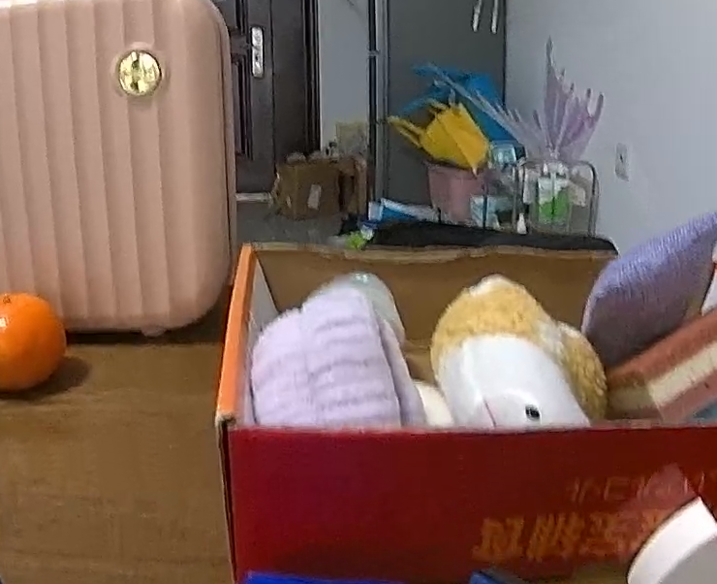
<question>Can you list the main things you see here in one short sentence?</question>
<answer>I can see a pink suitcase, an orange fruit, a red box holding soft items including a plush toy, and a dark door in the background.</answer>
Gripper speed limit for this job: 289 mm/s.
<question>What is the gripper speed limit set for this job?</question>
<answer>289 mm/s</answer>
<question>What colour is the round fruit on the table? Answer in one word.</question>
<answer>Orange</answer>
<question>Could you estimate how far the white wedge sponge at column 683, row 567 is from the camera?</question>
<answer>Around 23.3 centimeters</answer>
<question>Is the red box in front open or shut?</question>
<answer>The red box is open at the top, with things inside it.</answer>
